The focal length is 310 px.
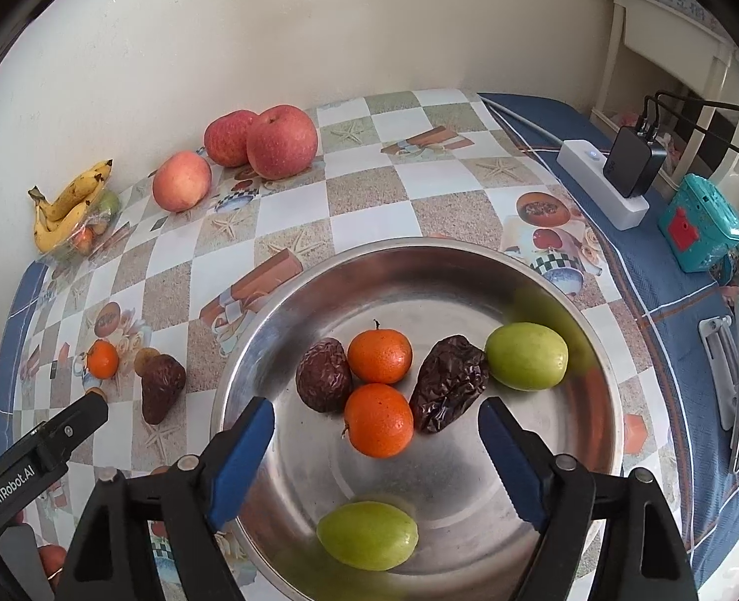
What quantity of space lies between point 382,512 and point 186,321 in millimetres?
205

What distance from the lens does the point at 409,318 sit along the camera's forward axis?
196 mm

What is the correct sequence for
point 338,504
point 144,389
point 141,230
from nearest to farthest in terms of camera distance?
point 338,504, point 144,389, point 141,230

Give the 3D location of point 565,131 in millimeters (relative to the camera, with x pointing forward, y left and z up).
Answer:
(309, -267, 239)

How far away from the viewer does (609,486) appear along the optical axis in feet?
0.176

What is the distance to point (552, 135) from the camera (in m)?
0.284

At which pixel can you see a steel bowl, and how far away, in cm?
(475, 272), 18.6 cm

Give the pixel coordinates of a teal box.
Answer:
(698, 227)

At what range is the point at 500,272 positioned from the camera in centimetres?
17.8

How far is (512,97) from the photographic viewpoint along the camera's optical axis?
362 mm

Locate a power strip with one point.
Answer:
(601, 185)

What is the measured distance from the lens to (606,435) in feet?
0.389

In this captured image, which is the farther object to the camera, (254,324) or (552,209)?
(552,209)

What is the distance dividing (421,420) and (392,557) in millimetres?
75

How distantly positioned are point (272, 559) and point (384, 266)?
0.610 ft

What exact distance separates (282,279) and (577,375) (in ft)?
0.698

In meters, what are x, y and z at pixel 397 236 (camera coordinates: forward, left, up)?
(0.223, -0.021, 0.048)

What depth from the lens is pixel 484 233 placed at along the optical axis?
0.220 m

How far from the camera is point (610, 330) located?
17.3cm

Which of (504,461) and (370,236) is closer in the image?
(504,461)
